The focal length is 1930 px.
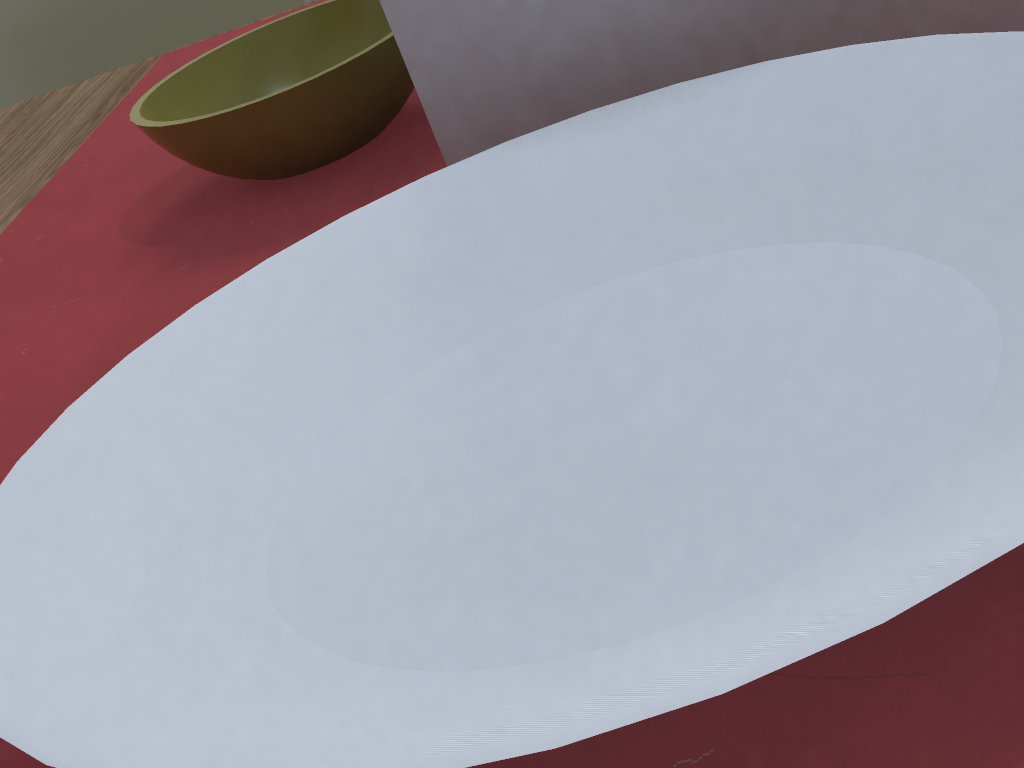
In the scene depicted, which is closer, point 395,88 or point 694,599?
point 694,599

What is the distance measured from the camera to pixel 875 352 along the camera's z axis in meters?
0.308

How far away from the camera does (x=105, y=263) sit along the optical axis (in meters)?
0.526

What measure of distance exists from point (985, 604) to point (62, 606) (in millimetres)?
144

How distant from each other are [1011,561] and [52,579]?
0.153 m

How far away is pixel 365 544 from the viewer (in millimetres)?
314

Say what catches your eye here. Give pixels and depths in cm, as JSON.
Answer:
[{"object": "bowl", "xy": [292, 114], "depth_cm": 50.3}]

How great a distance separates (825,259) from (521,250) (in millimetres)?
69

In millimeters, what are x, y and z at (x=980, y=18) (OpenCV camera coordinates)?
(101, -79, 417)

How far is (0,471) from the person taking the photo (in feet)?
1.364

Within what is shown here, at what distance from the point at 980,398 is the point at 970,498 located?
0.037 m

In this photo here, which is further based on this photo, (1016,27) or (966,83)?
(1016,27)

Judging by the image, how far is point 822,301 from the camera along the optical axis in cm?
33.2

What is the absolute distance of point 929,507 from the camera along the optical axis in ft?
0.842

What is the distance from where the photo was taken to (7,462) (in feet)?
1.375

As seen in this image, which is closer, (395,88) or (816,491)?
(816,491)

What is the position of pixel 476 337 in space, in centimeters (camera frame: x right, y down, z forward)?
(-0.7, -0.9, 37.4)

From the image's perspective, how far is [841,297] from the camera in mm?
331
